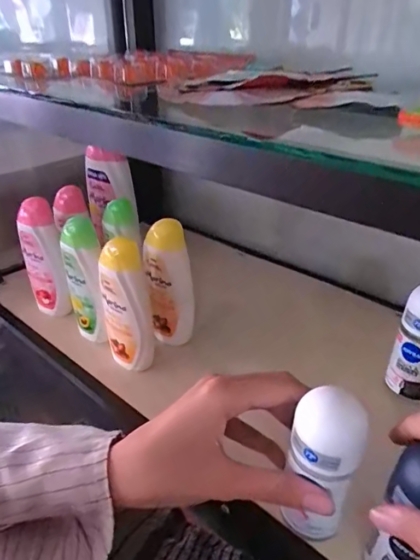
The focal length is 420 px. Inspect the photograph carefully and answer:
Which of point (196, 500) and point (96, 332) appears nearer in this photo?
point (196, 500)

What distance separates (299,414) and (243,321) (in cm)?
24.1

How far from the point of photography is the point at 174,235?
36.7 cm

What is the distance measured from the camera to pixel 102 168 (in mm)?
451

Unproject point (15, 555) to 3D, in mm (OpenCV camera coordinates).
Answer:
(-124, 176, 271)

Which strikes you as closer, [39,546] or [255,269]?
[39,546]

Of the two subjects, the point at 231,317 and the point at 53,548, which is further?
the point at 231,317

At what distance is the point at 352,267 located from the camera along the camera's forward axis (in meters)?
0.509

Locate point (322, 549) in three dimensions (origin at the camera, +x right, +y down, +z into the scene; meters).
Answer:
(0.068, 0.163, 0.257)

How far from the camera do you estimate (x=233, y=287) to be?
1.579ft

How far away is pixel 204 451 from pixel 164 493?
3.1cm

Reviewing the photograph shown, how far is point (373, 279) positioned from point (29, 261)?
0.385 meters

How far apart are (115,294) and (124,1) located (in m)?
0.346

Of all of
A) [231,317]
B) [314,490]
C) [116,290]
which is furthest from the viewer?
[231,317]

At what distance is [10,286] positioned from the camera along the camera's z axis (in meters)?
0.497

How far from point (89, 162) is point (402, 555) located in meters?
0.418

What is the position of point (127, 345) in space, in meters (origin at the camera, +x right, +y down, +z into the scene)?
(-0.071, 0.057, 0.364)

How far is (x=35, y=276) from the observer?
1.416 ft

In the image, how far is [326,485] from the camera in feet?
0.748

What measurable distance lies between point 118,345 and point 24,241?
14.3 centimetres

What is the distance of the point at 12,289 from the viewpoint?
49.5cm

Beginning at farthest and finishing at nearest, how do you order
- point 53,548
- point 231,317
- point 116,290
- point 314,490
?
point 231,317 > point 116,290 > point 53,548 > point 314,490

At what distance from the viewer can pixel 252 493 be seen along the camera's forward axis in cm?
23.5
